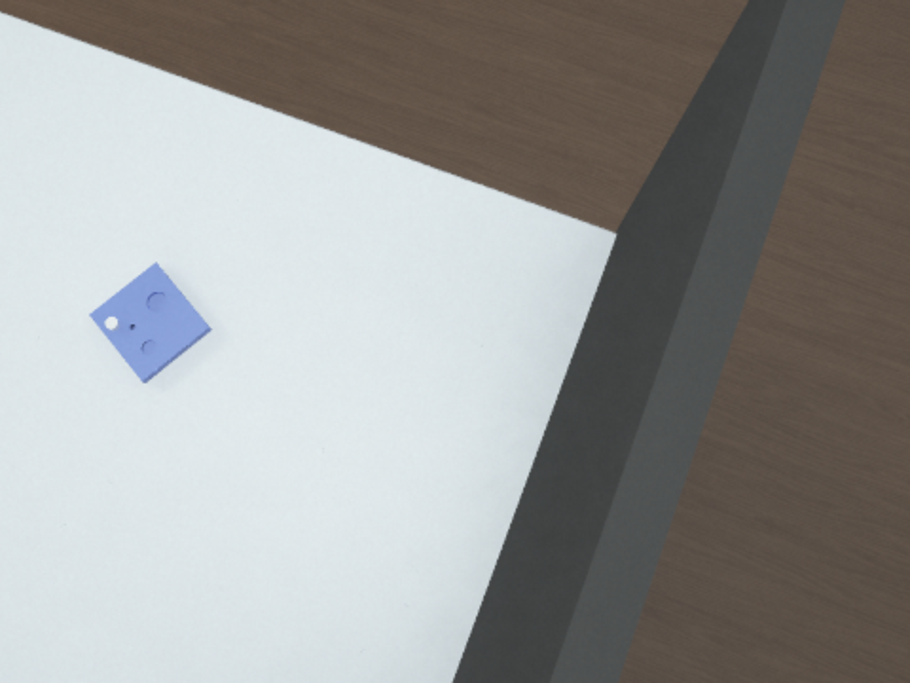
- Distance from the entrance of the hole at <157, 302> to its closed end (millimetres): 5
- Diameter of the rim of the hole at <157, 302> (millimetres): 17
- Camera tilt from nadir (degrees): 13
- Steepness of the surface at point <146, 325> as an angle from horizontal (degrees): 0
